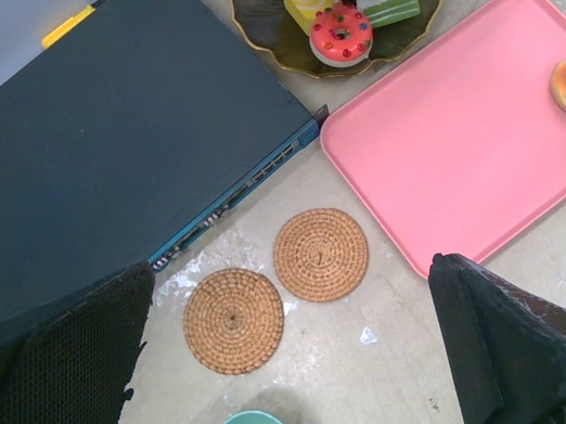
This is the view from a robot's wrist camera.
The pink tray located at [459, 159] should sit in the middle of the final image. Adding canvas is not allowed, only trimming: which side, right or left? Answer: left
Turned upside down by a half turn, would the image show the pink tray located at [459, 159] in its right half? Answer: no
